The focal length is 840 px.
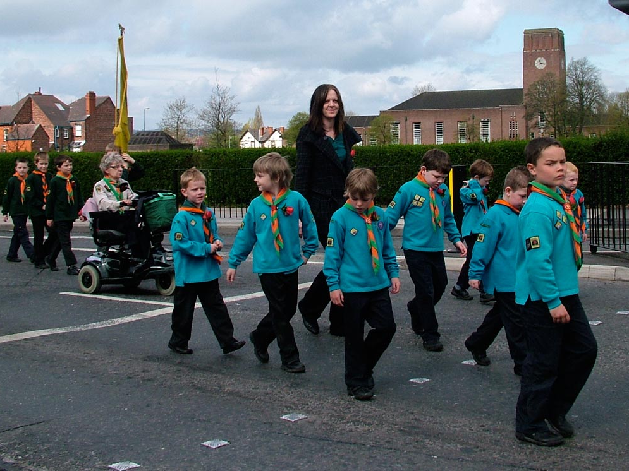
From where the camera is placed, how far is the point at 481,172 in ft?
29.3

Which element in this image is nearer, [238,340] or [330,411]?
[330,411]

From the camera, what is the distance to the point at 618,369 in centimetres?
607

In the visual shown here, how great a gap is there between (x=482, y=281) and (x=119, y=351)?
120 inches

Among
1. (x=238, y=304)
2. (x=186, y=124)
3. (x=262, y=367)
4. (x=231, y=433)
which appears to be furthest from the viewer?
(x=186, y=124)

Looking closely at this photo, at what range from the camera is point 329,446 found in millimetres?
4563

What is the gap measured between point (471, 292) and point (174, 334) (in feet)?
12.9

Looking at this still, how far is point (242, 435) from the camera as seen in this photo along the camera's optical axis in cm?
476

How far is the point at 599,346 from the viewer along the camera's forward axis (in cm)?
679

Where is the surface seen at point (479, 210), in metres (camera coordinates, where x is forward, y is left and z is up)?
(8.99, -1.77, 0.27)

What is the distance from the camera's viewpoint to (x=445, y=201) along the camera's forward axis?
716cm

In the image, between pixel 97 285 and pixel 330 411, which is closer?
pixel 330 411

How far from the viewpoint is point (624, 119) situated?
6763cm

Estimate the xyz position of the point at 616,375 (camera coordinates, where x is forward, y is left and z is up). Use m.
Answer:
(5.92, -2.13, -0.99)

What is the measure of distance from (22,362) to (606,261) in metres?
8.46

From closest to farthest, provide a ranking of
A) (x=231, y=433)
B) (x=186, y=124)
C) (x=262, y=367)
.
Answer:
(x=231, y=433) → (x=262, y=367) → (x=186, y=124)

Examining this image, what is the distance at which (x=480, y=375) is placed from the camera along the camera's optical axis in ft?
19.6

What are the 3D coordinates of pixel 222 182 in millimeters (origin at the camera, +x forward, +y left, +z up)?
(22390, 2450, 1428)

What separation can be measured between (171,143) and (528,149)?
7017cm

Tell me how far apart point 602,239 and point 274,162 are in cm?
794

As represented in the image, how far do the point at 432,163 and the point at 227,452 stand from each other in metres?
3.24

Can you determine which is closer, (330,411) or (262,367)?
(330,411)

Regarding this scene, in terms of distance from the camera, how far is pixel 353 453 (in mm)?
4445
